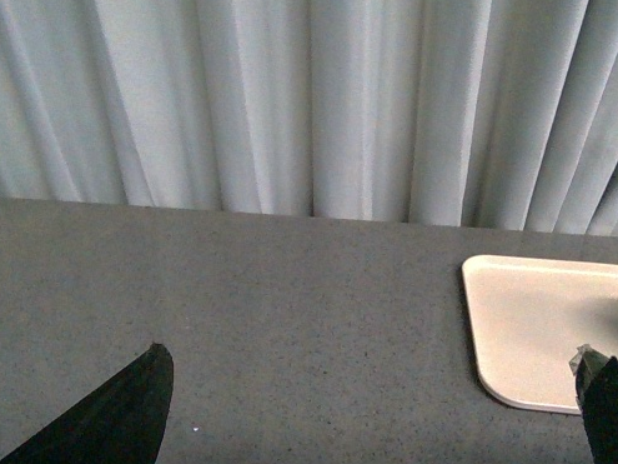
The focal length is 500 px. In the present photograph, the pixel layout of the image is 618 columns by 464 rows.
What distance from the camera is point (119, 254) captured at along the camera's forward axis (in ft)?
1.997

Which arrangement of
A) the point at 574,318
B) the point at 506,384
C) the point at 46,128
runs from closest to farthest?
the point at 506,384, the point at 574,318, the point at 46,128

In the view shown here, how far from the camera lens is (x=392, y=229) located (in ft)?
2.225

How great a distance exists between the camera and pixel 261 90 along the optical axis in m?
0.618

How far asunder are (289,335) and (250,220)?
264 millimetres

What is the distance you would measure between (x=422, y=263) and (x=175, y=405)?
32.9 centimetres

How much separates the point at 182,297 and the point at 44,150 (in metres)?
0.328

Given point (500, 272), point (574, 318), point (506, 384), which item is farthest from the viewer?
point (500, 272)

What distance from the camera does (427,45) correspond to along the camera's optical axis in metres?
0.565

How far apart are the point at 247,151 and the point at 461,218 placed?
0.992ft

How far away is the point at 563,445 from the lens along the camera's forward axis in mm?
356

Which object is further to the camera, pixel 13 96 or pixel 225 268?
pixel 13 96

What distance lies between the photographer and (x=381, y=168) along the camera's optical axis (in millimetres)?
660

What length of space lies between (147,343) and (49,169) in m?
0.377

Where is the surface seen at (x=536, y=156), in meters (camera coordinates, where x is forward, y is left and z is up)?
(0.589, -0.271, 0.089)

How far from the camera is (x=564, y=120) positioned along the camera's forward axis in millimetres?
559

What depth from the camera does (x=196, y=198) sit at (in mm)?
736

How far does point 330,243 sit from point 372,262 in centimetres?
6.9

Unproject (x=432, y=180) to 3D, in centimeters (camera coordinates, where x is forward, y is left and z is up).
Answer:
(63.4, -15.7, 6.5)

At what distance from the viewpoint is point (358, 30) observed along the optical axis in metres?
0.547

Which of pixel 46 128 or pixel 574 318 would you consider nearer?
pixel 574 318

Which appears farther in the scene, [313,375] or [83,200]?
[83,200]

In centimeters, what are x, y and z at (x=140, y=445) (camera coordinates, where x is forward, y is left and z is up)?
(8.5, 2.9, -3.7)
